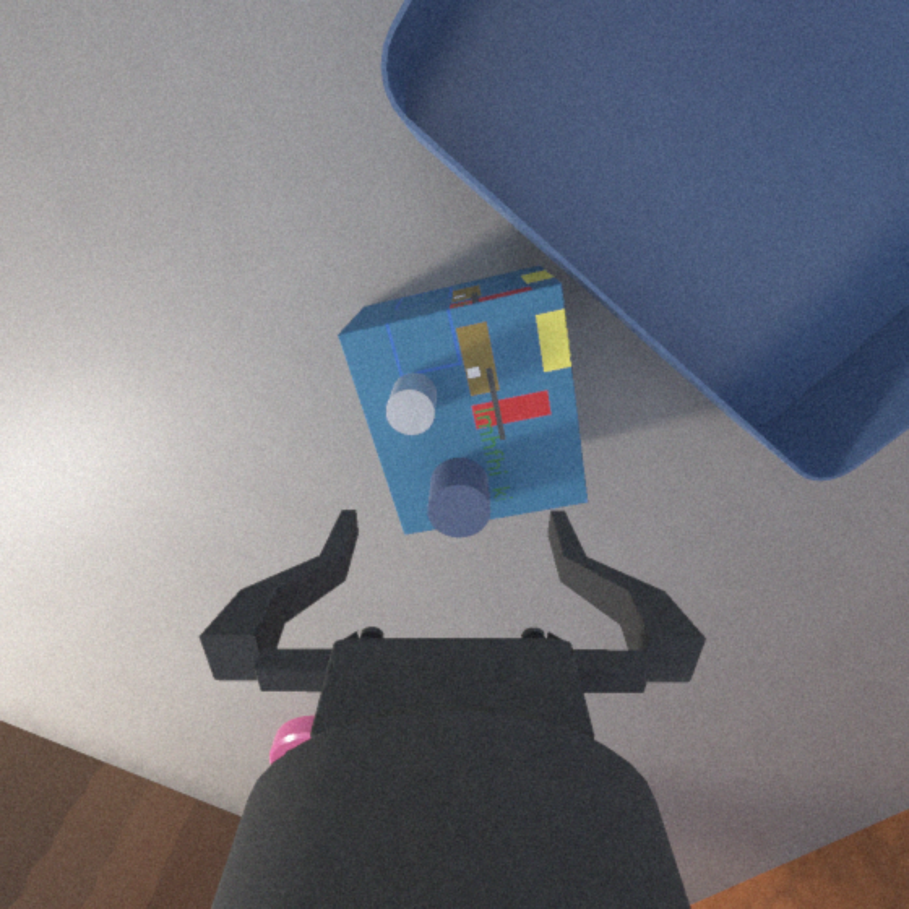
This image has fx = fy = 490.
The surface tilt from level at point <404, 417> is 0°.
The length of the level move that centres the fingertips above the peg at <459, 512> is 4 cm.
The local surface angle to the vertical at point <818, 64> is 90°.
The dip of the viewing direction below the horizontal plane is 63°.
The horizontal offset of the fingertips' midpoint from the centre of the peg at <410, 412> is 2 cm.
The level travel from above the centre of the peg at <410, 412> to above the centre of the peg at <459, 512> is 5 cm.
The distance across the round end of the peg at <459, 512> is 3 cm.
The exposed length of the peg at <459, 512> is 3 cm.
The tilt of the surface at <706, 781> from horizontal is 0°.
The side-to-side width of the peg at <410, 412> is 2 cm.
